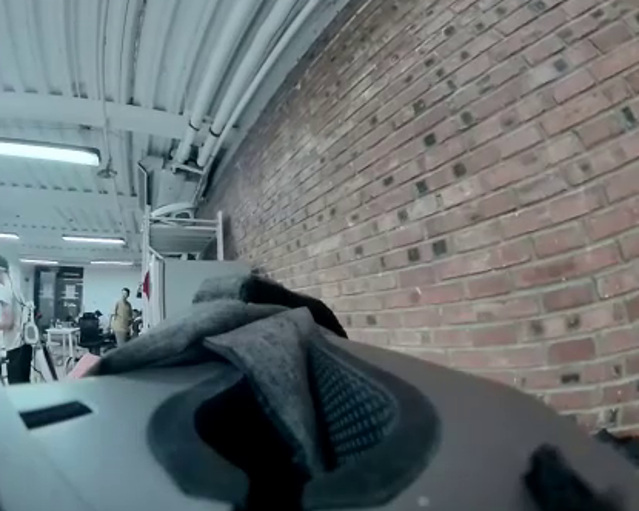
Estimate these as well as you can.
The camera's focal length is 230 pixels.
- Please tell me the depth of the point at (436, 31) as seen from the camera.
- roughly 0.496 m
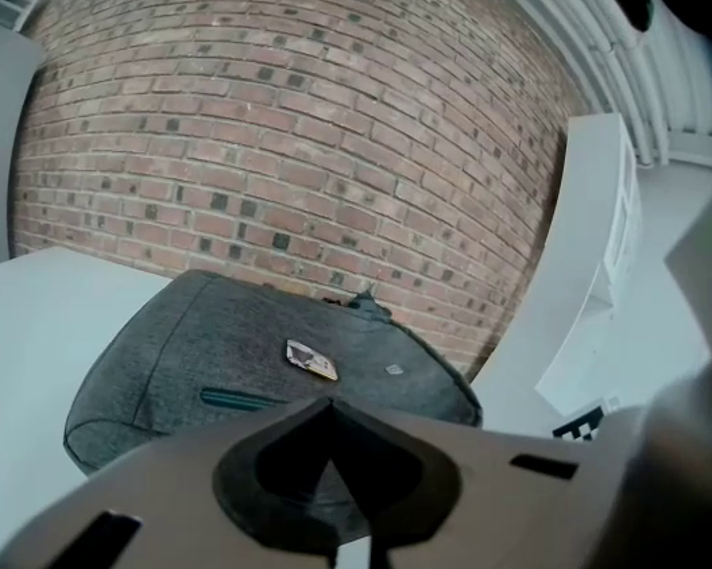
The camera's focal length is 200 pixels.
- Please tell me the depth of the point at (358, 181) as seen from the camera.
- roughly 0.508 m
